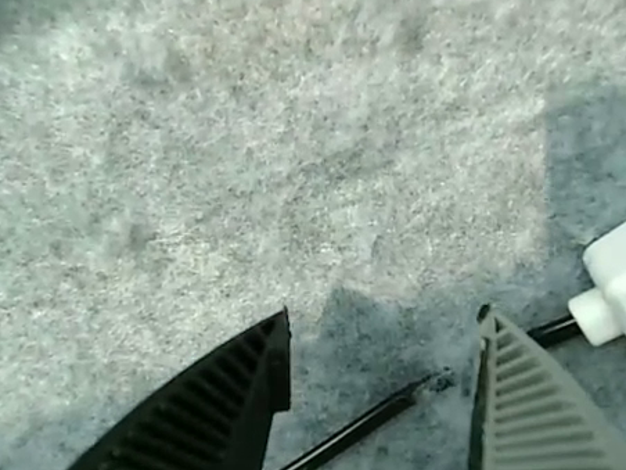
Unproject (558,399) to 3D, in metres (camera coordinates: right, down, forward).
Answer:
(0.039, 0.026, 0.098)

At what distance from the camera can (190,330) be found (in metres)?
0.148

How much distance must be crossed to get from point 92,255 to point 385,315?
0.068 meters

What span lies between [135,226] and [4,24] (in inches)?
1.83

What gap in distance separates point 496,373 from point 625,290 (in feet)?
0.117

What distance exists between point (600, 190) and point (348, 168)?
53 millimetres

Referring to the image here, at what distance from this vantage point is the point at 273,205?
0.135m

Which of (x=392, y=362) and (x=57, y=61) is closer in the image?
(x=57, y=61)

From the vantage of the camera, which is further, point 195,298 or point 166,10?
point 195,298

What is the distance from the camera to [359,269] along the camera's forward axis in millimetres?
140

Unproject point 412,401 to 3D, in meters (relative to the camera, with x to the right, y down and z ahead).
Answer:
(0.024, 0.041, 0.153)

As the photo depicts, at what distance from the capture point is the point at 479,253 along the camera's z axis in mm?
138

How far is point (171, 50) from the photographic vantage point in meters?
0.123

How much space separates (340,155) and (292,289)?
0.033m

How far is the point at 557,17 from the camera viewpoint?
11.8 centimetres

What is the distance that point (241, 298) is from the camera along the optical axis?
14.4cm

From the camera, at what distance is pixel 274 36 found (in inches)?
4.77

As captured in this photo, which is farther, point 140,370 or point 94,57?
point 140,370

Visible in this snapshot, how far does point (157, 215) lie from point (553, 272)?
0.089m

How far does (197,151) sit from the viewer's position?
13.1 centimetres

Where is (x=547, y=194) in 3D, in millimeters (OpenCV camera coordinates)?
(50, -8, 132)
